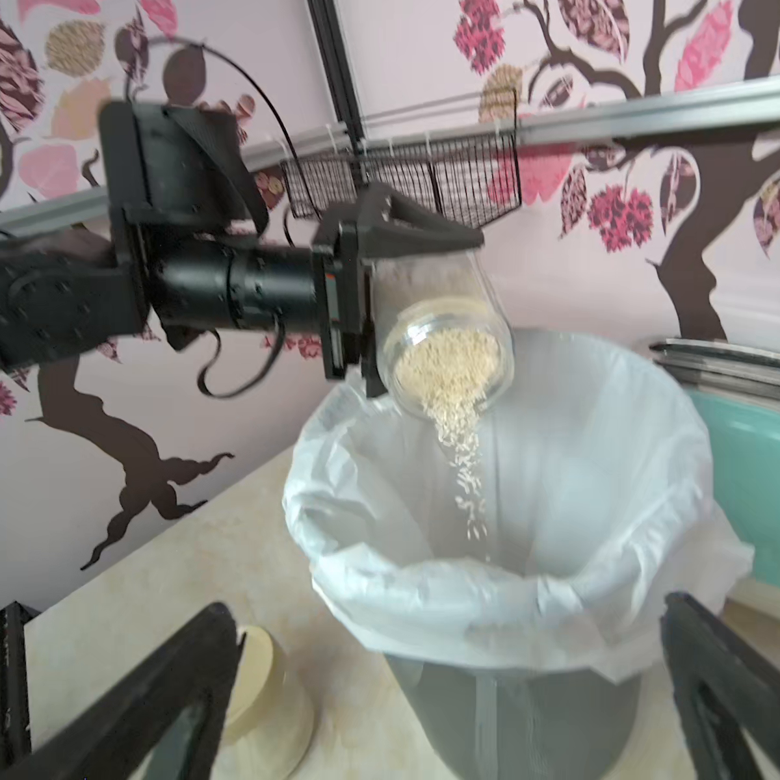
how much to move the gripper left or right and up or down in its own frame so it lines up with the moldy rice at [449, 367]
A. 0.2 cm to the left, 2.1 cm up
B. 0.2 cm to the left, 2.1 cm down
B.

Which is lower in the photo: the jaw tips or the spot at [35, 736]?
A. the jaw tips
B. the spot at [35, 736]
B.

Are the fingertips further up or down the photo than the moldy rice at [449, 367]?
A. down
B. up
A.

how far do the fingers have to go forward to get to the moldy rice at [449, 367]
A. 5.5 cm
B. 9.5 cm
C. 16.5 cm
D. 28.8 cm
C.

